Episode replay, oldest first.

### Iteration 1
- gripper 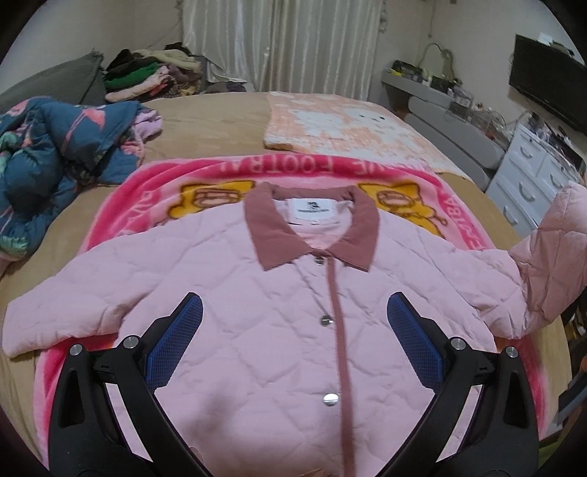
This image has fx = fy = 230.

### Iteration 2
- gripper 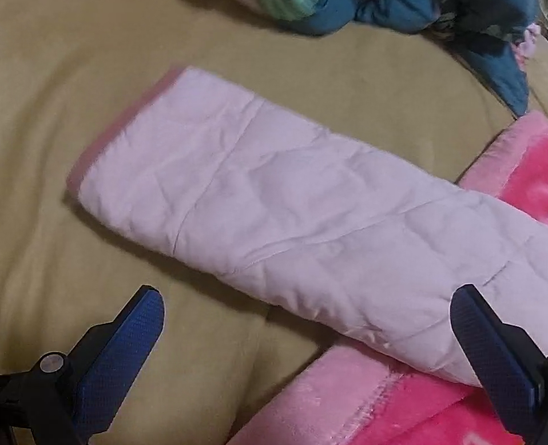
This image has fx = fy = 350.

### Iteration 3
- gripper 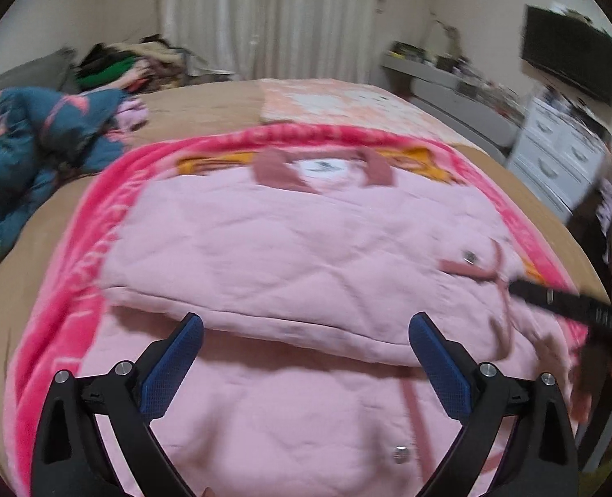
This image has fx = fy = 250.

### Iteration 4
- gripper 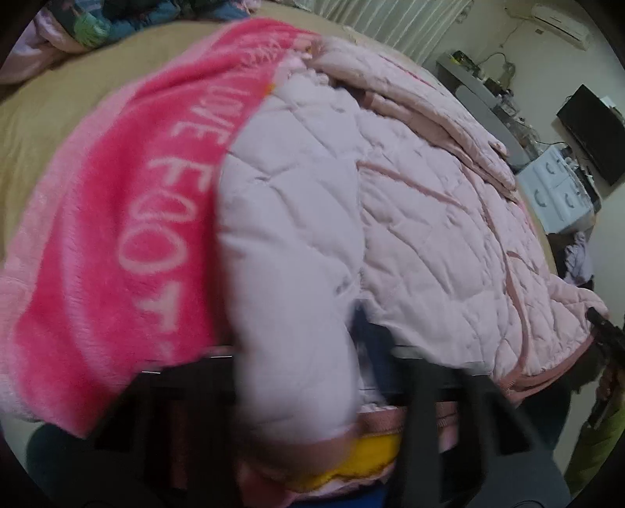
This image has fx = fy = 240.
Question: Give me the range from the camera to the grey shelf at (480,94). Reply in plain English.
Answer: From the look of it, the grey shelf at (480,94) is 1.497 metres from the camera.

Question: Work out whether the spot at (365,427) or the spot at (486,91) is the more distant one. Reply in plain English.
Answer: Of the spot at (365,427) and the spot at (486,91), the one with the larger depth is the spot at (486,91).

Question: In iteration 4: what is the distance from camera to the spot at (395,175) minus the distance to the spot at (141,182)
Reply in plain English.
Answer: The spot at (395,175) is more remote from the camera than the spot at (141,182) by 0.061 metres.

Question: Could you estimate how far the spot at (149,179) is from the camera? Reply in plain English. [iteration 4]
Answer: From the lens, the spot at (149,179) is about 0.131 metres away.

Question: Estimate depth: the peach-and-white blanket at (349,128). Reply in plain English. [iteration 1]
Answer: The range from the camera to the peach-and-white blanket at (349,128) is 0.833 metres.

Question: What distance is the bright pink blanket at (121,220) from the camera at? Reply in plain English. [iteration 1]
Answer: From the look of it, the bright pink blanket at (121,220) is 0.379 metres from the camera.

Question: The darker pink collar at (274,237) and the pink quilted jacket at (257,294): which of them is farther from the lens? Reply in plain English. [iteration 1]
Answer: Comparing the darker pink collar at (274,237) with the pink quilted jacket at (257,294), the object at greater depth is the darker pink collar.

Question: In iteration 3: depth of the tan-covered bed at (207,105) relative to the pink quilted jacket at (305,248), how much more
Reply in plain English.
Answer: The distance from the camera to the tan-covered bed at (207,105) exceeds that to the pink quilted jacket at (305,248) by 0.625 metres.

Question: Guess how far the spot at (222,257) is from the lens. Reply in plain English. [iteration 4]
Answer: The spot at (222,257) appears at a camera distance of 0.098 metres.

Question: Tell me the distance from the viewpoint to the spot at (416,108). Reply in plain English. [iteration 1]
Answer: In camera coordinates, the spot at (416,108) has a depth of 1.666 metres.

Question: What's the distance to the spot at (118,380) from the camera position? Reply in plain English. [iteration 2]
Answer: The camera is separated from the spot at (118,380) by 0.084 metres.

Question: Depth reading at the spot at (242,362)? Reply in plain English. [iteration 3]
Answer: The scene depth at the spot at (242,362) is 0.186 metres.

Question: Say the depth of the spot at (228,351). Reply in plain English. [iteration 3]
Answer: The camera sees the spot at (228,351) at a depth of 0.192 metres.

